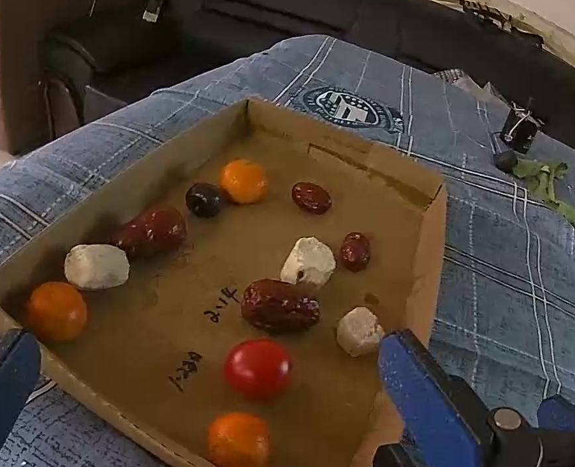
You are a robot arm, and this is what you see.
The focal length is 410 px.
[request] When you look at this picture and think about how far things are from the camera, which would you say is nearer, the cardboard tray at column 430, row 258 or the spot at pixel column 28, row 324?
A) the cardboard tray at column 430, row 258
B) the spot at pixel column 28, row 324
[reply] B
[request] If you measured from the camera, would the spot at pixel column 21, row 2 or the spot at pixel column 149, row 260 be closer?
A) the spot at pixel column 21, row 2
B) the spot at pixel column 149, row 260
[reply] B
[request] Looking at this photo, what's the depth of the spot at pixel column 195, row 189?
A) 51.3 centimeters
B) 27.5 centimeters
[reply] B
[request] I'd like to know which is nearer the camera: the spot at pixel column 76, row 424 or the spot at pixel column 468, row 20.
A) the spot at pixel column 468, row 20
B) the spot at pixel column 76, row 424
[reply] B
